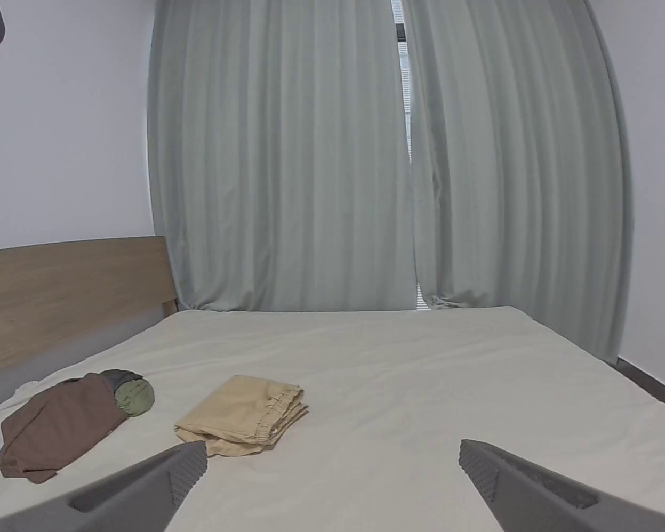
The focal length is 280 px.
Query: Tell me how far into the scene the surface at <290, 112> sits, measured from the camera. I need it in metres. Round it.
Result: 1.4 m
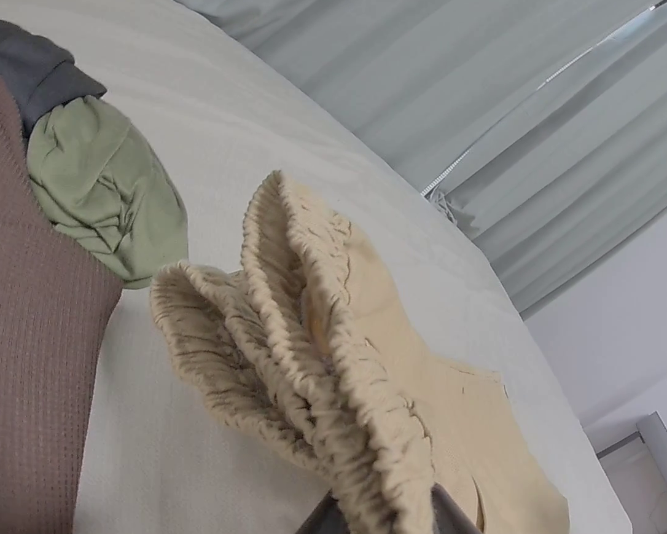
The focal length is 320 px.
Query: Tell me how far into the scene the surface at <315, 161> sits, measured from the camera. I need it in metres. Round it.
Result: 0.6 m
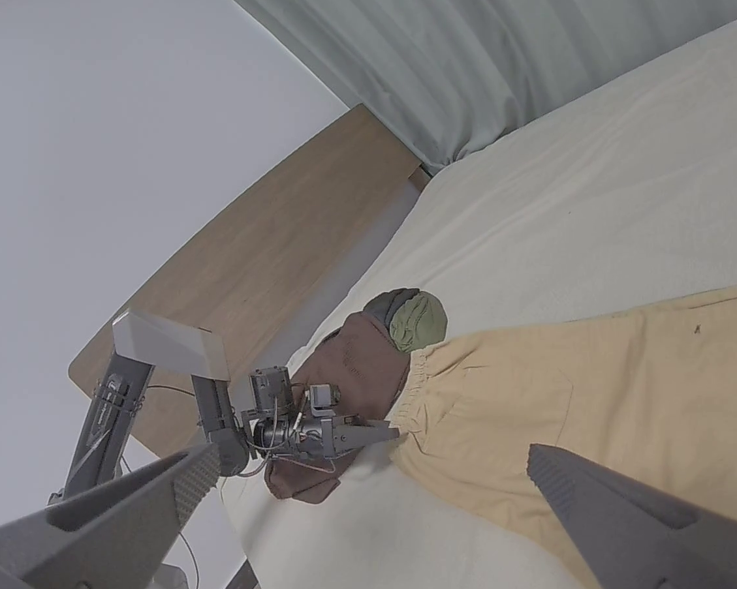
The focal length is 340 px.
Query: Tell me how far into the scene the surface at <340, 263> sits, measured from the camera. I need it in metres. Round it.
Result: 1.2 m
